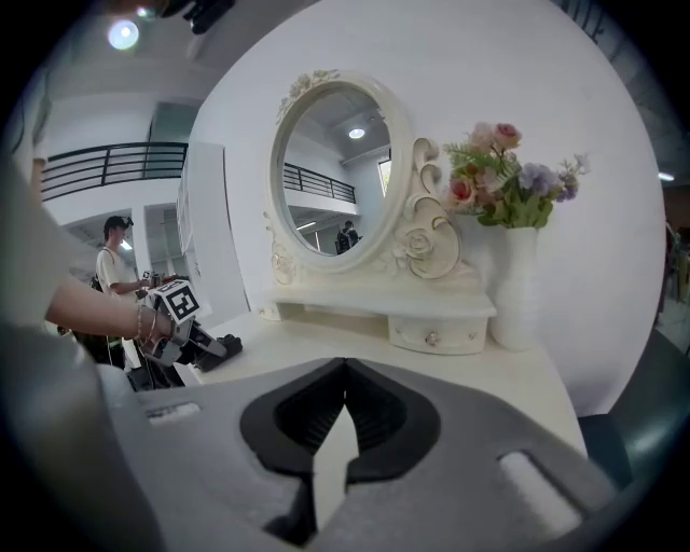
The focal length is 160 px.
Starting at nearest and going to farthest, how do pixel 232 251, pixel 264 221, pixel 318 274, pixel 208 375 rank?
1. pixel 208 375
2. pixel 318 274
3. pixel 264 221
4. pixel 232 251

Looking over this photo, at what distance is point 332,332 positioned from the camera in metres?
0.41

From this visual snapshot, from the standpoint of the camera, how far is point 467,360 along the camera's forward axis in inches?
8.46

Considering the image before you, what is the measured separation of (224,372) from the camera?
278 mm

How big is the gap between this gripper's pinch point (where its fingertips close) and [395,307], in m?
0.20

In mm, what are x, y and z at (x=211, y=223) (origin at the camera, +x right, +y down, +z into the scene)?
(-861, -337, 849)

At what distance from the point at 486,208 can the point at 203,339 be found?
561 mm

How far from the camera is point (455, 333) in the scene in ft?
0.74

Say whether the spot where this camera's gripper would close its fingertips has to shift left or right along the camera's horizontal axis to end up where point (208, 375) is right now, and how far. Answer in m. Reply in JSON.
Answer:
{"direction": "left", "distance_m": 0.295}

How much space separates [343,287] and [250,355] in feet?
1.02

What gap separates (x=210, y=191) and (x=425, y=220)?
1.26 meters

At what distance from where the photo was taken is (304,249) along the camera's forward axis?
1.803 ft

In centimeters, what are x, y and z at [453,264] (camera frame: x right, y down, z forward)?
(22.6, -2.4, 30.7)

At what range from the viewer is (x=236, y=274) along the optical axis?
3.244 feet

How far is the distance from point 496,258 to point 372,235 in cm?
28.0

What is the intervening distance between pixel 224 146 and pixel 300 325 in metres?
1.38

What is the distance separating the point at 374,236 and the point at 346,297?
6.34 inches

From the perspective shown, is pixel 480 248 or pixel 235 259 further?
pixel 235 259

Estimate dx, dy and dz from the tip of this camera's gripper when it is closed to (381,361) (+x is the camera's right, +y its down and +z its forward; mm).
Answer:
(70, 101, 164)

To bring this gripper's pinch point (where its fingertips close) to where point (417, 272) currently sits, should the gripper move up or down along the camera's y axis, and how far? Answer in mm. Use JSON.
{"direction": "up", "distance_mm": 62}

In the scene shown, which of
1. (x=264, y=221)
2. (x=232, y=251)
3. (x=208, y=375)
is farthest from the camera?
(x=232, y=251)

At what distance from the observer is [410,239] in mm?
335

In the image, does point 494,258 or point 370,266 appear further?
point 370,266

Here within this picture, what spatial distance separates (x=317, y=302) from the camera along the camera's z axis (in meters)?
0.40

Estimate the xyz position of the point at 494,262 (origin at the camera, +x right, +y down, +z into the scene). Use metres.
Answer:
(0.309, -0.028, 0.270)

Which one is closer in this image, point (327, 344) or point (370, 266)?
point (327, 344)

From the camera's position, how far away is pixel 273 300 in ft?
1.67
